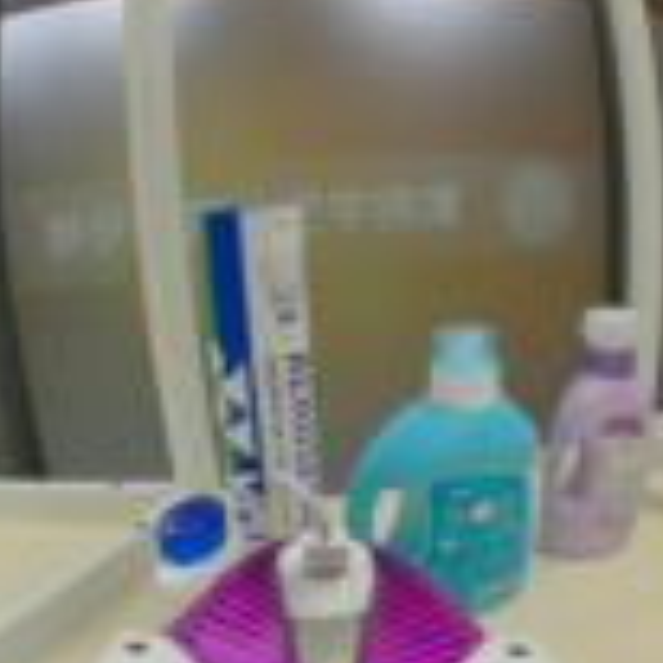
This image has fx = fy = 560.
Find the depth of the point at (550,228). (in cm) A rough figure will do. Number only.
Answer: 82
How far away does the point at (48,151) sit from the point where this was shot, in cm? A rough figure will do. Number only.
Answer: 69
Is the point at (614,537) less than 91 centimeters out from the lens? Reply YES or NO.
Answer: YES
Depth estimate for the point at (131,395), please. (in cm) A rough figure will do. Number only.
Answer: 79
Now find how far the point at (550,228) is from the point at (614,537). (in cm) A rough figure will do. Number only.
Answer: 48
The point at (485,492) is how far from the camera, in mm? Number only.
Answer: 456
